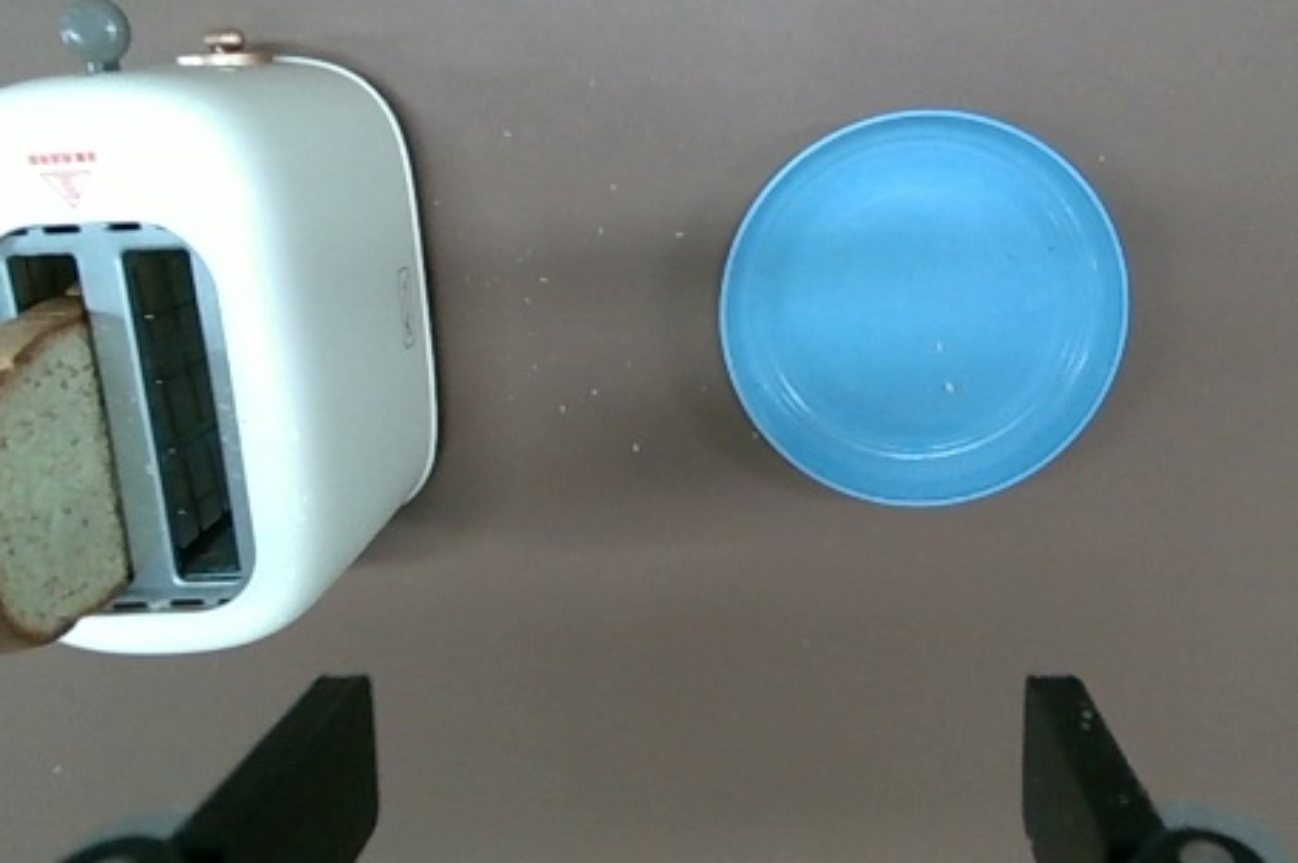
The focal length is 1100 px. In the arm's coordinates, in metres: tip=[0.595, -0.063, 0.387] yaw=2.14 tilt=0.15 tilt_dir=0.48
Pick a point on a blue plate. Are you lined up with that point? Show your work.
Blue plate: pixel (924, 305)
Spot straight below the gripper: (762, 223)
Error right in the picture ≈ 0.079 m
Error up in the picture ≈ -0.045 m
Picture right, in the arm's axes = (cos(yaw), sin(yaw)) = (cos(2.14), sin(2.14)) = (-0.539, 0.842)
Picture up, in the arm's axes = (-sin(yaw), cos(yaw)) = (-0.842, -0.539)
Move = error right × picture right + error up × picture up = 0.079 × (-0.539, 0.842) + (-0.045) × (-0.842, -0.539) = (-0.005, 0.091) m
New position = tip + move = (0.595, -0.063) + (-0.005, 0.091) = (0.590, 0.028) m
Distance to move = √((-0.005)² + 0.091²) = 0.091 m
Lined up (within 0.02 m)? 0.091 ≥ 0.02, so no
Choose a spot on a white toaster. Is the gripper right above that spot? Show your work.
White toaster: pixel (279, 299)
Spot straight below the gripper: (762, 223)
Error right in the picture ≈ -0.174 m
Error up in the picture ≈ 0.000 m
Picture right, in the arm's axes = (cos(yaw), sin(yaw)) = (cos(2.14), sin(2.14)) = (-0.539, 0.842)
Picture up, in the arm's axes = (-sin(yaw), cos(yaw)) = (-0.842, -0.539)
Move = error right × picture right + error up × picture up = -0.174 × (-0.539, 0.842) + 0.000 × (-0.842, -0.539) = (0.094, -0.147) m
New position = tip + move = (0.595, -0.063) + (0.094, -0.147) = (0.689, -0.210) m
Distance to move = √(0.094² + (-0.147)²) = 0.174 m
Lined up (within 0.02 m)? 0.174 ≥ 0.02, so no
